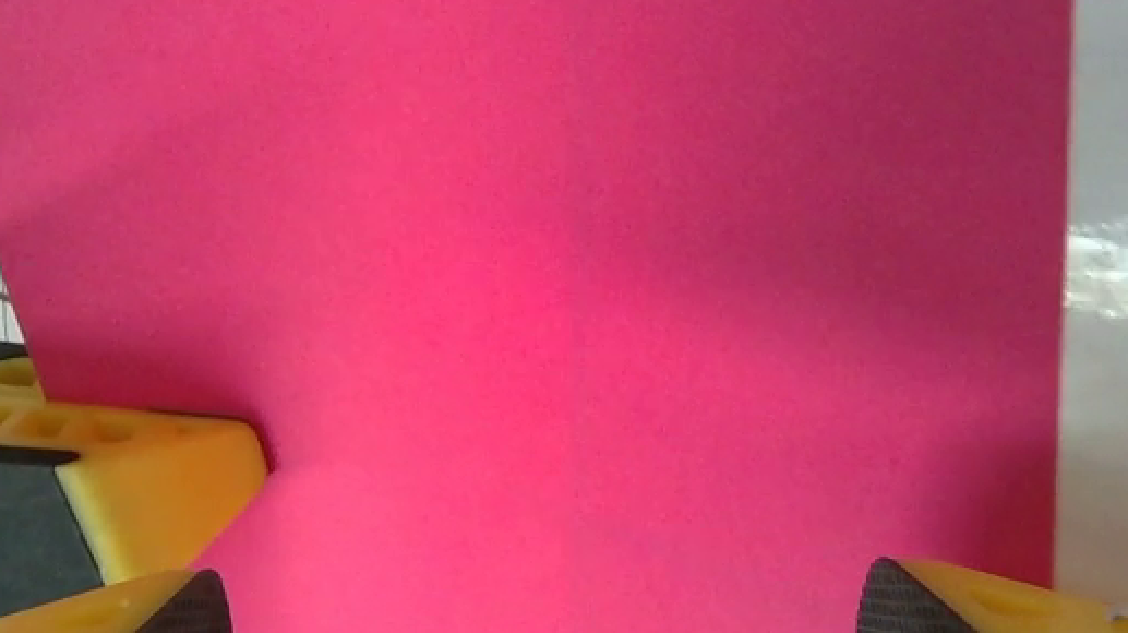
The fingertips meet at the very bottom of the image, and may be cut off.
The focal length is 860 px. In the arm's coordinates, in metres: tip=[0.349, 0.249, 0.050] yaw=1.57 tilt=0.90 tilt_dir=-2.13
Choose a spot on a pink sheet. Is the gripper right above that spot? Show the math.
Pink sheet: at (601, 197)
Where the gripper would land: (746, 531)
Error right in the image ≈ -0.024 m
Error up in the image ≈ 0.047 m
Image right, in the arm's axes = (cos(yaw), sin(yaw)) = (cos(1.57), sin(1.57)) = (0.001, 1.000)
Image up, in the arm's axes = (-sin(yaw), cos(yaw)) = (-1.000, 0.001)
Move = error right × image right + error up × image up = -0.024 × (0.001, 1.000) + 0.047 × (-1.000, 0.001) = (-0.047, -0.024) m
New position = tip + move = (0.349, 0.249) + (-0.047, -0.024) = (0.302, 0.225) m
Distance to move = √((-0.047)² + (-0.024)²) = 0.053 m
Lined up (within 0.02 m)? 0.053 ≥ 0.02, so no
